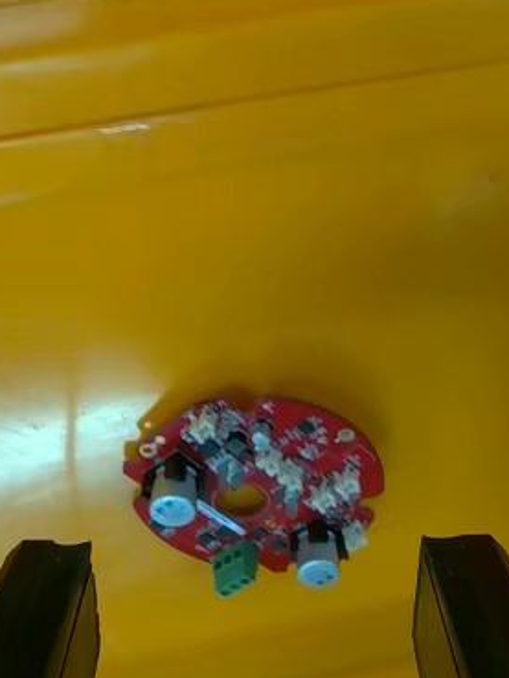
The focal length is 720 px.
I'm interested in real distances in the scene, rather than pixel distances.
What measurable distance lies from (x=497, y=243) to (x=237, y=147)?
12.8 cm

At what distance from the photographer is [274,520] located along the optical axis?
11.24 inches

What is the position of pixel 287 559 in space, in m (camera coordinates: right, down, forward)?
(0.013, 0.085, 0.299)

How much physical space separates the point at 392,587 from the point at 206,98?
25.1 centimetres

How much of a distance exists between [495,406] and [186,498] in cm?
12.1

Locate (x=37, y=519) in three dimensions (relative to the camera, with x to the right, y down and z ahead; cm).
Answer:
(-8.1, 6.6, 28.3)

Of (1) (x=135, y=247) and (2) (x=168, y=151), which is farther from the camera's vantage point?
(1) (x=135, y=247)

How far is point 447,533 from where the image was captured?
1.037 ft

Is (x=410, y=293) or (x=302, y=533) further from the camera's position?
(x=302, y=533)

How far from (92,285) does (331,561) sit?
133mm

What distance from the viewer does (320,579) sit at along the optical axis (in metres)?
0.282

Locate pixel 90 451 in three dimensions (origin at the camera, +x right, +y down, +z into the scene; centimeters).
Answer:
(-5.9, 3.9, 26.9)

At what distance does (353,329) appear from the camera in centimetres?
25.4

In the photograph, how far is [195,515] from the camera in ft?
0.928

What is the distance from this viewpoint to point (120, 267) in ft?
0.757

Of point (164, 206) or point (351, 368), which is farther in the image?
point (351, 368)

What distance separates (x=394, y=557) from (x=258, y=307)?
0.451 ft

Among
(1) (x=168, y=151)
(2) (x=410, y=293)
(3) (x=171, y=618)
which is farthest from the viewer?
(3) (x=171, y=618)

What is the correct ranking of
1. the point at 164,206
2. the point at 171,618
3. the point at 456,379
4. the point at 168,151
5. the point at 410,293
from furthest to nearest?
the point at 171,618
the point at 456,379
the point at 410,293
the point at 164,206
the point at 168,151

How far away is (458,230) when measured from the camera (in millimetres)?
238

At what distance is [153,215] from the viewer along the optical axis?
0.222 metres

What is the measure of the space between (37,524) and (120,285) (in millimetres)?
106

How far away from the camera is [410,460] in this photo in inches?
11.44
